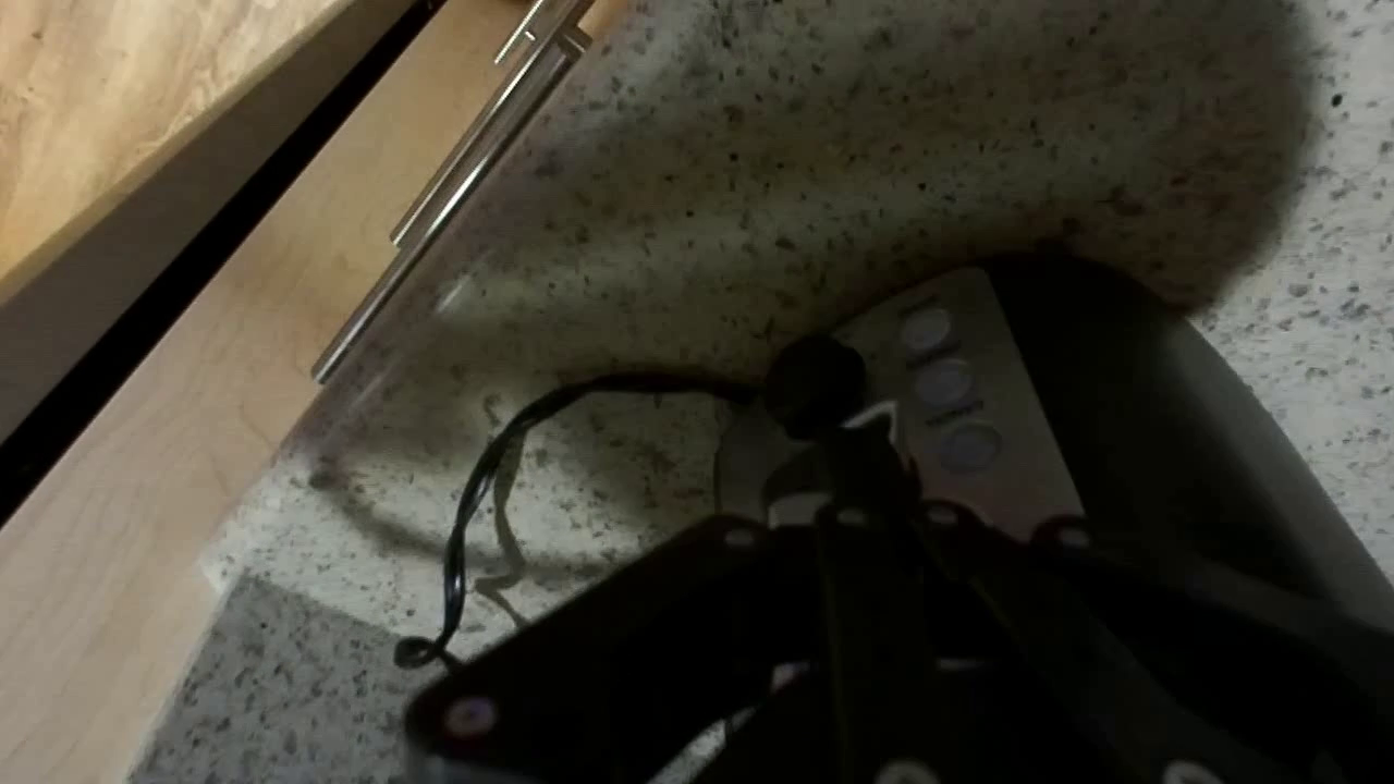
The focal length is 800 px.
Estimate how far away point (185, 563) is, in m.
0.341
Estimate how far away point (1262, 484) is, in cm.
17.0
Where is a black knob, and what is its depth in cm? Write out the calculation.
Location: (815, 382)
Opposite edges: (771, 415), (857, 354)
Size in the image = √((857 − 771)² + (415 − 354)²) = 105 px
Physical size ≈ 2.8 cm
Distance = focal length × physical size / size in the image = 800 × 2.8 / 105 = 21.3 cm
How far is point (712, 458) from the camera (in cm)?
29.1
